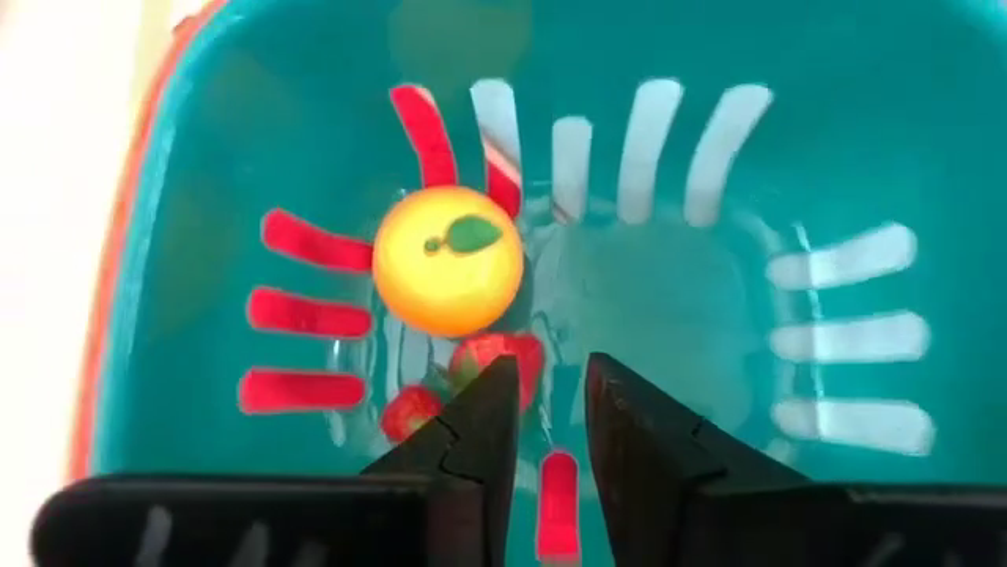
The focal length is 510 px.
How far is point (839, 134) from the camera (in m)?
0.152
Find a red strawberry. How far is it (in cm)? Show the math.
Pixel: (411, 410)
Edges: (382, 430), (432, 392)
Apparent span = sqrt((432 - 382)^2 + (430 - 392)^2) = 63 px
Actual span: about 2.3 cm
Distance from the camera = focal length * actual span / apparent span = 510 * 2.3 / 63 = 18.6 cm
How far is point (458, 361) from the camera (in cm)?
19.6
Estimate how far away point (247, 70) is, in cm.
13.8
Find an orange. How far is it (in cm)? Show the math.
Pixel: (449, 254)
Edges: (373, 261), (523, 261)
Apparent span = 523 - 373 = 150 px
Actual span: about 4.9 cm
Distance from the camera = focal length * actual span / apparent span = 510 * 4.9 / 150 = 16.7 cm
